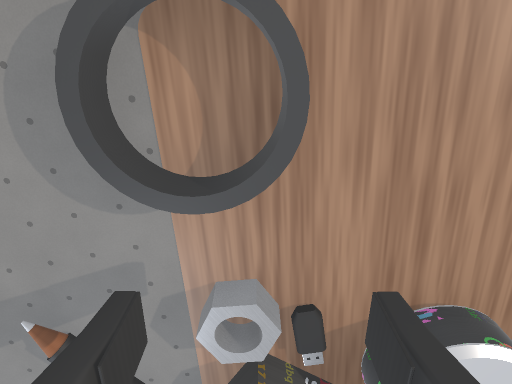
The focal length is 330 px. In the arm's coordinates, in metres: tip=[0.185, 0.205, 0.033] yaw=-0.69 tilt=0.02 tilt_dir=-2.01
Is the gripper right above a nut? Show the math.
Nut: at (234, 335)
Going straight down, the gripper lands at: (255, 218)
Error right in the image ~ -0.012 m
Error up in the image ~ -0.069 m
Image right, in the arm's axes = (cos(yaw), sin(yaw)) = (cos(-0.69), sin(-0.69)) = (0.771, -0.637)
Image up, in the arm's axes = (-sin(yaw), cos(yaw)) = (0.637, 0.771)
Move = error right * image right + error up * image up = -0.012 * (0.771, -0.637) + (-0.069) * (0.637, 0.771) = (-0.053, -0.046) m
Goal = tip + move = (0.185, 0.205) + (-0.053, -0.046) = (0.132, 0.159) m
Distance to move = sqrt((-0.053)**2 + (-0.046)**2) = 0.070 m
Lined up (within 0.02 m)? 0.070 >= 0.02, so no
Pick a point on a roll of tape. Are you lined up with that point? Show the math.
Roll of tape: at (120, 156)
Going straight down, the gripper lands at: (255, 218)
Error right in the image ~ -0.057 m
Error up in the image ~ 0.037 m
Image right, in the arm's axes = (cos(yaw), sin(yaw)) = (cos(-0.69), sin(-0.69)) = (0.771, -0.637)
Image up, in the arm's axes = (-sin(yaw), cos(yaw)) = (0.637, 0.771)
Move = error right * image right + error up * image up = -0.057 * (0.771, -0.637) + 0.037 * (0.637, 0.771) = (-0.020, 0.065) m
Goal = tip + move = (0.185, 0.205) + (-0.020, 0.065) = (0.165, 0.270) m
Distance to move = sqrt((-0.020)**2 + 0.065**2) = 0.068 m
Lined up (within 0.02 m)? 0.068 >= 0.02, so no
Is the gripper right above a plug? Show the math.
Plug: at (309, 333)
Going straight down, the gripper lands at: (255, 218)
Error right in the image ~ 0.030 m
Error up in the image ~ -0.067 m
Image right, in the arm's axes = (cos(yaw), sin(yaw)) = (cos(-0.69), sin(-0.69)) = (0.771, -0.637)
Image up, in the arm's axes = (-sin(yaw), cos(yaw)) = (0.637, 0.771)
Move = error right * image right + error up * image up = 0.030 * (0.771, -0.637) + (-0.067) * (0.637, 0.771) = (-0.020, -0.071) m
Goal = tip + move = (0.185, 0.205) + (-0.020, -0.071) = (0.165, 0.134) m
Distance to move = sqrt((-0.020)**2 + (-0.071)**2) = 0.074 m
Lined up (within 0.02 m)? 0.074 >= 0.02, so no
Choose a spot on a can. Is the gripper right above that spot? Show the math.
Can: at (464, 343)
Going straight down, the gripper lands at: (255, 218)
Error right in the image ~ 0.100 m
Error up in the image ~ -0.052 m
Image right, in the arm's axes = (cos(yaw), sin(yaw)) = (cos(-0.69), sin(-0.69)) = (0.771, -0.637)
Image up, in the arm's axes = (-sin(yaw), cos(yaw)) = (0.637, 0.771)
Move = error right * image right + error up * image up = 0.100 * (0.771, -0.637) + (-0.052) * (0.637, 0.771) = (0.044, -0.104) m
Goal = tip + move = (0.185, 0.205) + (0.044, -0.104) = (0.229, 0.101) m
Distance to move = sqrt(0.044**2 + (-0.104)**2) = 0.113 m
Lined up (within 0.02 m)? 0.113 >= 0.02, so no
